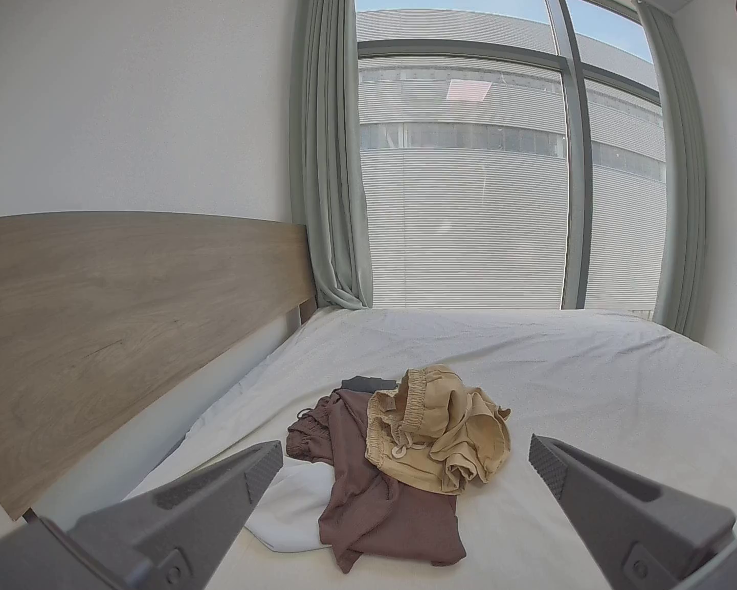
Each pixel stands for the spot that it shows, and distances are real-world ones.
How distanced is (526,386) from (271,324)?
1014mm

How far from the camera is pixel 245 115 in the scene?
0.90 meters

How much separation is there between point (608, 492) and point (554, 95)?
2.16 m

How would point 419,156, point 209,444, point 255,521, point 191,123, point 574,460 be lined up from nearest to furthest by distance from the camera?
1. point 574,460
2. point 255,521
3. point 209,444
4. point 191,123
5. point 419,156

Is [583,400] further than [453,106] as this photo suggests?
No

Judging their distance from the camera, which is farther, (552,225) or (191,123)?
(552,225)

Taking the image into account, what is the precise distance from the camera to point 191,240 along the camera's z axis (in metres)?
0.63

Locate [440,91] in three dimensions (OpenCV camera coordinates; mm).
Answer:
(403, -1257, 1361)

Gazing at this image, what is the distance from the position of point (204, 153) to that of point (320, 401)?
801 mm

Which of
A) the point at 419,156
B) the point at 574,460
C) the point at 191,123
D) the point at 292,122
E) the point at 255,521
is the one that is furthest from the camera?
the point at 419,156

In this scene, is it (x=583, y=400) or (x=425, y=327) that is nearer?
(x=583, y=400)

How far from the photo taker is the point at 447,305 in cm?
158.8

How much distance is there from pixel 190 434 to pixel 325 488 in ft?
1.23

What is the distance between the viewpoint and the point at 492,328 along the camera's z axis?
3.596ft

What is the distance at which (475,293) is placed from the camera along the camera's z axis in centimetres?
155.4

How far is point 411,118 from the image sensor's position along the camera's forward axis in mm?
1418

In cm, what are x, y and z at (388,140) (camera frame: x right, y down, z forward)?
(10.4, -92.0, 146.2)

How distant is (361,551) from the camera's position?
250 millimetres

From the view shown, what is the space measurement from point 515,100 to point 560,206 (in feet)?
2.43

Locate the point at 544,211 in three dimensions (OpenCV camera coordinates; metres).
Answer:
(1.087, -0.545, 1.407)

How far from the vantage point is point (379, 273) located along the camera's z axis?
1609 mm

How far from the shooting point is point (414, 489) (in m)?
0.35

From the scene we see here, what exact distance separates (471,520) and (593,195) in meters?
1.82
